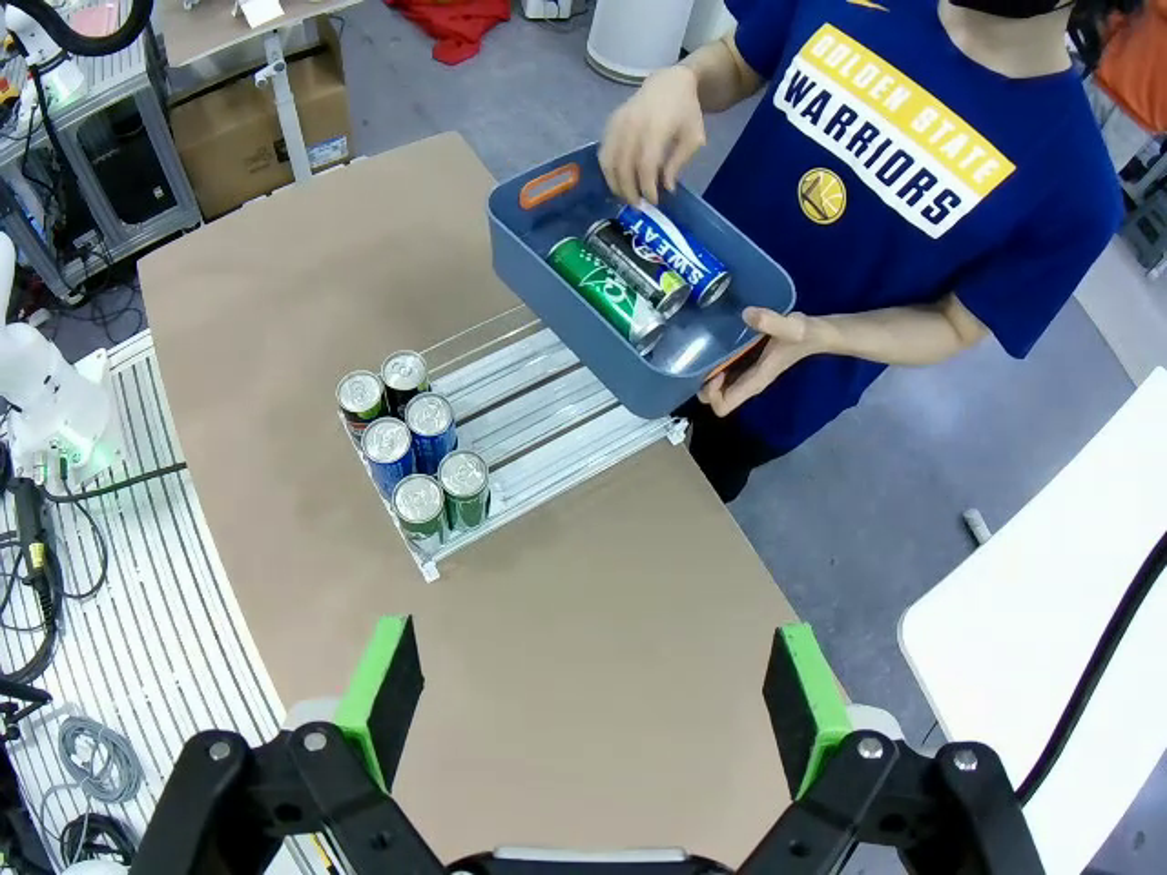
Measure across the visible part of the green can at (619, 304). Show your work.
Real size: about 14.2 cm
Edges: (557, 242), (657, 341)
Size in pixels = sqrt((657 - 557)^2 + (341 - 242)^2) = 141 px
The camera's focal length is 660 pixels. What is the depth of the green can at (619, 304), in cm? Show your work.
Distance = focal length * real size / size in pixels = 660 * 14.2 / 141 = 66.5 cm
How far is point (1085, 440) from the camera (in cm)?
211.1
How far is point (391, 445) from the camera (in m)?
0.655
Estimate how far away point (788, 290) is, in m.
0.610
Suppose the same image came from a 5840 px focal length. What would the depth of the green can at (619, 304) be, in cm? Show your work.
Distance = focal length * real size / size in pixels = 5840 * 14.2 / 141 = 588.1 cm
